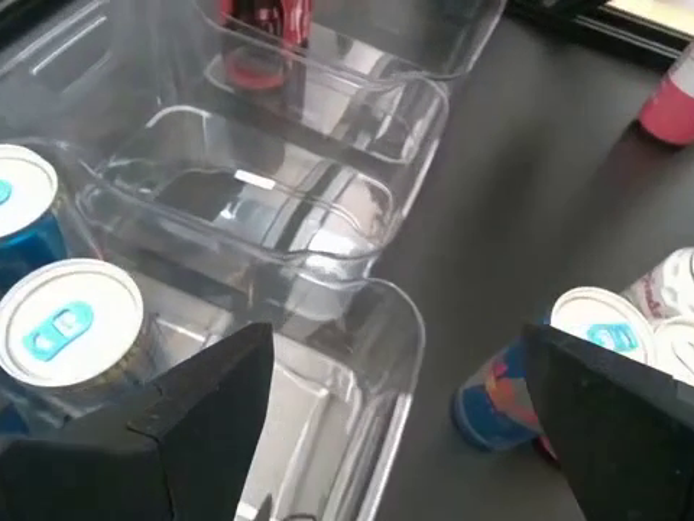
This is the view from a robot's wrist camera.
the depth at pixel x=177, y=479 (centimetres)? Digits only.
6.4
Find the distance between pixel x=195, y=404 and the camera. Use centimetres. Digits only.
6.8
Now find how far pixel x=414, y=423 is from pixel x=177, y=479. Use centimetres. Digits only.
26.3
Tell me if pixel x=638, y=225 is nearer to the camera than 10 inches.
No.
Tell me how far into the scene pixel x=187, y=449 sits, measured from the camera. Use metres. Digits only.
0.066
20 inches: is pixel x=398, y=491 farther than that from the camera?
No.
